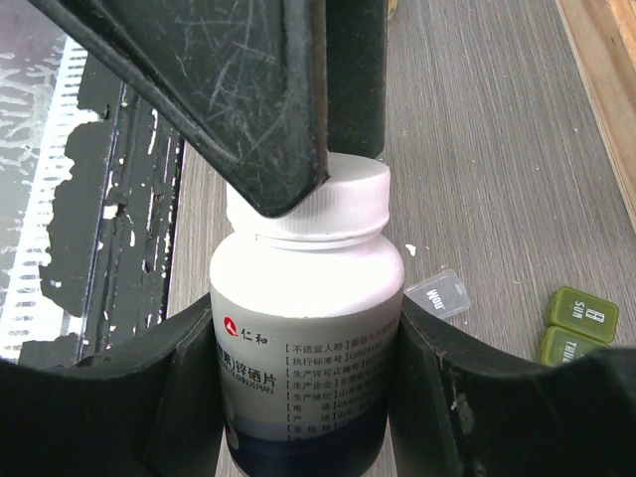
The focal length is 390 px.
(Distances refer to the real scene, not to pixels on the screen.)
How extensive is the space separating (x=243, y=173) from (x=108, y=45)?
29mm

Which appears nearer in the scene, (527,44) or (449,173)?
(449,173)

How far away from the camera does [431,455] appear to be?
0.252 feet

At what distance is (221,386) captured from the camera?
0.112 metres

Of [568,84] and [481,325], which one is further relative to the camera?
[568,84]

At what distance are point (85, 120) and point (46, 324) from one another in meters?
0.185

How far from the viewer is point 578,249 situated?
0.987ft

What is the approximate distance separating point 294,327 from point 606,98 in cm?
37.3

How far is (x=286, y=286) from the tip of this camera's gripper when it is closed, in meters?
0.062

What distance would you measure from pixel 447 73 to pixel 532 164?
11.4 cm

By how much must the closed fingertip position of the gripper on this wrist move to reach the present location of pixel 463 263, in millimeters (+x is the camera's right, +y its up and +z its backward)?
(119, 2, -152)

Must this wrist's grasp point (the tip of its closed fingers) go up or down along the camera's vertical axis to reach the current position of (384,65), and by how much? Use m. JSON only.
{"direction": "up", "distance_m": 0.067}

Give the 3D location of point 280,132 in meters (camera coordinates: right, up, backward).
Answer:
(-0.005, 0.017, -0.061)

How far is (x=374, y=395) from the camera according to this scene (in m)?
0.103

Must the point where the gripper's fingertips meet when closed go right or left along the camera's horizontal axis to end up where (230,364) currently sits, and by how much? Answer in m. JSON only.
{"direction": "left", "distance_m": 0.019}

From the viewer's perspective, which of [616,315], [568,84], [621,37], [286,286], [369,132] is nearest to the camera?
[286,286]

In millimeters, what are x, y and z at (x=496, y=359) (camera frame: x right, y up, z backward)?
(35, -22, -73)

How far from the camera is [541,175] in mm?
322

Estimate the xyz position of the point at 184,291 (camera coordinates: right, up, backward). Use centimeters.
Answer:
(-10.0, -3.8, -30.4)

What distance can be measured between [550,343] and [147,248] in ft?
1.000

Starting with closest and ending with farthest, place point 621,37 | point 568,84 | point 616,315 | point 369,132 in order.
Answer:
point 369,132 → point 616,315 → point 621,37 → point 568,84

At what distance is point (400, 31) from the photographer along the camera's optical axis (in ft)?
1.236

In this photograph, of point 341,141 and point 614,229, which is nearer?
point 341,141

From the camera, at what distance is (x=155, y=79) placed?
6.5 centimetres

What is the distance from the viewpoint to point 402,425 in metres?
0.102

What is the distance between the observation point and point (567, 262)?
0.298m

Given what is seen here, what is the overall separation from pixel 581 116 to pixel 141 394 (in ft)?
1.322
